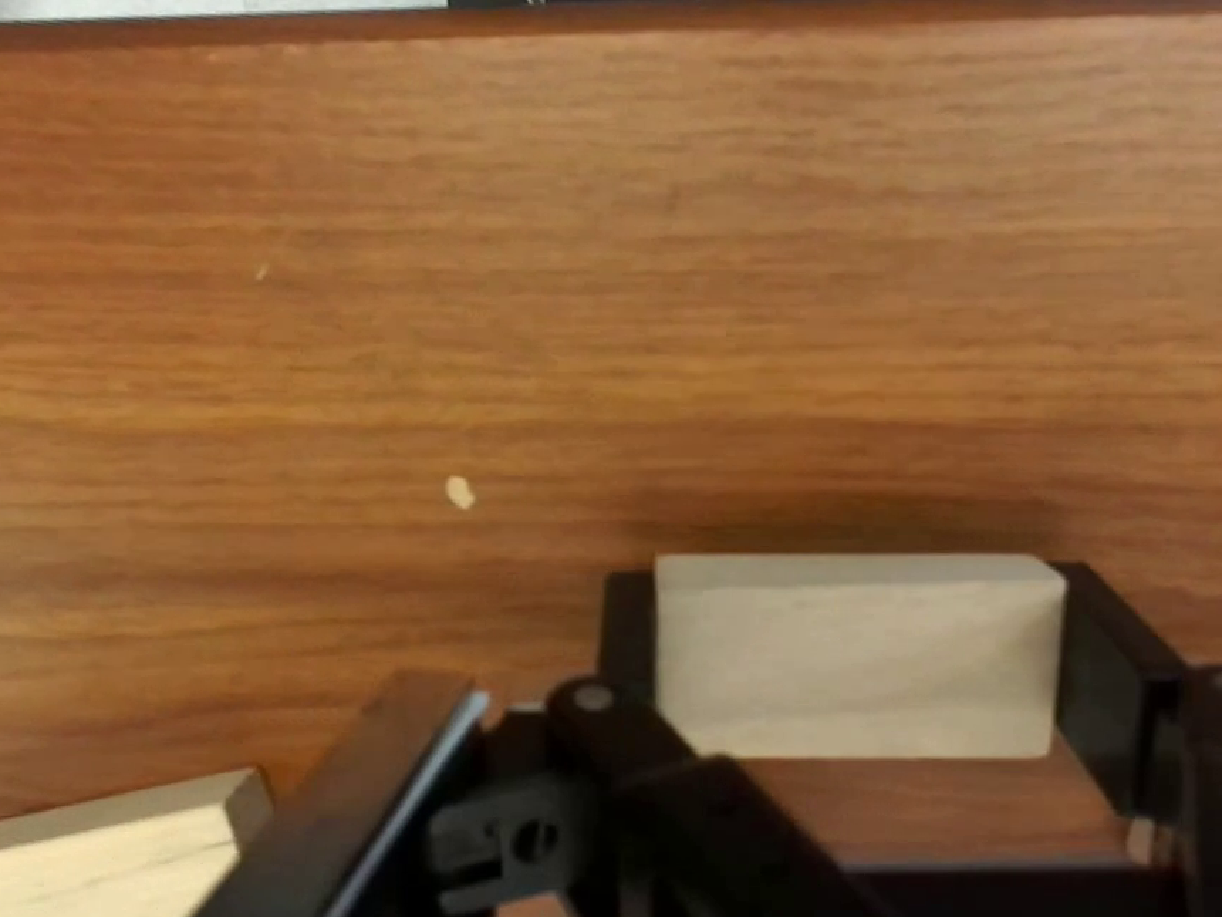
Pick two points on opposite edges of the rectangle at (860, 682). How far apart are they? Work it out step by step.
Actual span ≈ 3.1 cm
Edges: (860, 555), (860, 758)
Span in pixels = 758 - 555 = 203 px
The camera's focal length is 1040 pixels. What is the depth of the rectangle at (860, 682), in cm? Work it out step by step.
Distance from the camera = focal length * actual span / span in pixels = 1040 * 3.1 / 203 = 15.9 cm
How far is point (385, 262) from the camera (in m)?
0.171
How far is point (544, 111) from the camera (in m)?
0.163
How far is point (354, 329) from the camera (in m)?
0.173
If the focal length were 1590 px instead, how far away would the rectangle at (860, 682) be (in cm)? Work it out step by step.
Distance from the camera = focal length * actual span / span in pixels = 1590 * 3.1 / 203 = 24.3 cm
